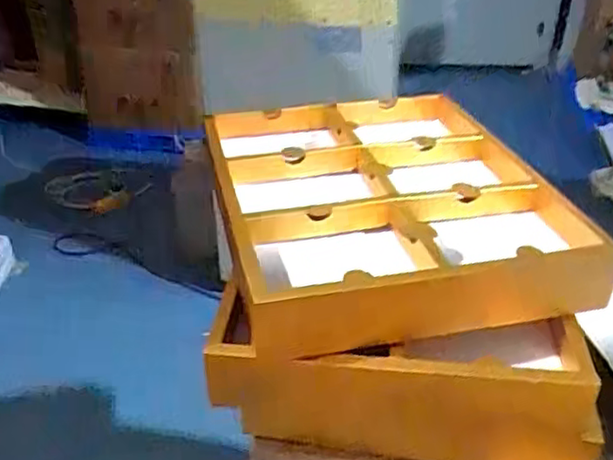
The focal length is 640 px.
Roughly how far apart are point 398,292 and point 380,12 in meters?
1.093

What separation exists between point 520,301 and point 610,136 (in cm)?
204.2

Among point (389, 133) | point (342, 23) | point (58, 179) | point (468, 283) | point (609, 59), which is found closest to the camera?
point (468, 283)

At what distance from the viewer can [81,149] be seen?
89.60 inches

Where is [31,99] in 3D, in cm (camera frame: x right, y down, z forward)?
(-97.5, -46.3, 229.6)

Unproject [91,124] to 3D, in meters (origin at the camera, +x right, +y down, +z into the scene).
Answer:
(-0.709, -0.349, 2.128)

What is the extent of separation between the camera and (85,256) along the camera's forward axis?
6.999 feet

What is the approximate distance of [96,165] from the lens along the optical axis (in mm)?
2252

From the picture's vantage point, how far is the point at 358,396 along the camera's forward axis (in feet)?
2.147

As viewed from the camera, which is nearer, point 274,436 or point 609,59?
point 274,436

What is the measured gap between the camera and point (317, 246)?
2.424ft

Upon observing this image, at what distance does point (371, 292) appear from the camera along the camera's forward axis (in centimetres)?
59.9

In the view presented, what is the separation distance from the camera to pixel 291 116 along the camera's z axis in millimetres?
929

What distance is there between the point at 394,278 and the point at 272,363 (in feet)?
0.492

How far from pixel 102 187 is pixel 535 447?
1954 mm

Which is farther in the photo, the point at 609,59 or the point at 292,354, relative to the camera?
the point at 609,59

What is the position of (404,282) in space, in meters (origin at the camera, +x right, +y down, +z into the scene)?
(0.092, 0.050, 0.608)

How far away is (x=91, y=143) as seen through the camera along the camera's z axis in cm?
218.5

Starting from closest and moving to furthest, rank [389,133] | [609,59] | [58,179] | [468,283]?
1. [468,283]
2. [389,133]
3. [58,179]
4. [609,59]

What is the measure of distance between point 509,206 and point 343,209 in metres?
0.204

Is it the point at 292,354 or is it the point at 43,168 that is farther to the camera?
the point at 43,168

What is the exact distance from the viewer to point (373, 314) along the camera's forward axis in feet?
2.021

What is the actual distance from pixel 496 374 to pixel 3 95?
218.0 centimetres
